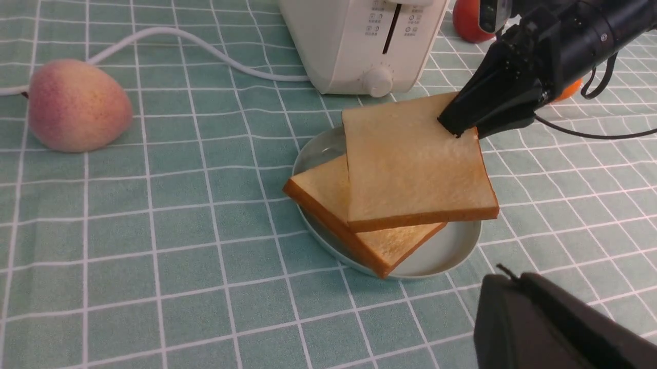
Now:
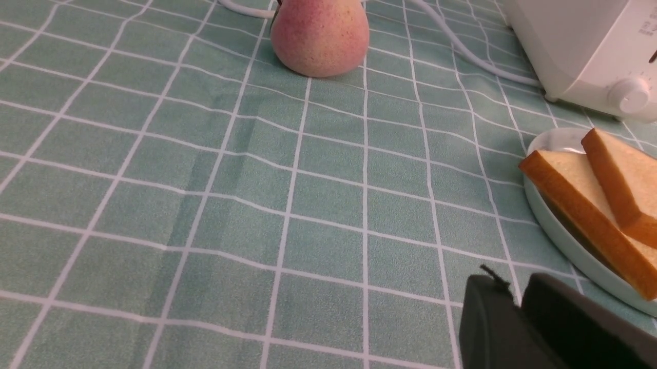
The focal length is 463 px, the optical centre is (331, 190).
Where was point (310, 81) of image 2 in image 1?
[86, 155]
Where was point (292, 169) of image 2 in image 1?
[83, 261]
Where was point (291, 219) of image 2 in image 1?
[90, 313]
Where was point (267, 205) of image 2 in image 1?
[64, 308]
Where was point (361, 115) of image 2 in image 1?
[144, 174]
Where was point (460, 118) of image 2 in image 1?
[239, 146]
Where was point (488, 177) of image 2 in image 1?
[268, 198]
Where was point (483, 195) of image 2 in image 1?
[264, 218]
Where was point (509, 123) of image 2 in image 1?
[287, 131]
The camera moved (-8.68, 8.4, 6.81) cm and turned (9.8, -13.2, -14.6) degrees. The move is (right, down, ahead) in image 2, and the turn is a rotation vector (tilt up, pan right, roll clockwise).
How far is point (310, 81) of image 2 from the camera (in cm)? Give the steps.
Same point in image 1: (86, 155)
Lens distortion: small
With the camera's turn undone = (86, 155) rotated by (-9.8, 13.2, 14.6) degrees = (215, 191)
Parallax in y = 191 - 81 = 110 px
Pixels from centre = 191 - 190 = 1 px
Depth = (focal length × move down - pixels from centre × move ahead) / parallax = (463 × 8.4 - 1 × 6.81) / 110 = (3889.2 - 6.81) / 110 = 3882.39 / 110 = 35.3 cm
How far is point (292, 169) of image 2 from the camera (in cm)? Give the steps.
Same point in image 1: (83, 261)
Lens distortion: small
With the camera's turn undone = (83, 261) rotated by (-9.8, 13.2, 14.6) degrees = (183, 285)
Parallax in y = 285 - 169 = 116 px
Pixels from centre = 285 - 190 = 95 px
Depth = (focal length × move down - pixels from centre × move ahead) / parallax = (463 × 8.4 - 95 × 6.81) / 116 = (3889.2 - 646.95) / 116 = 3242.25 / 116 = 28.0 cm
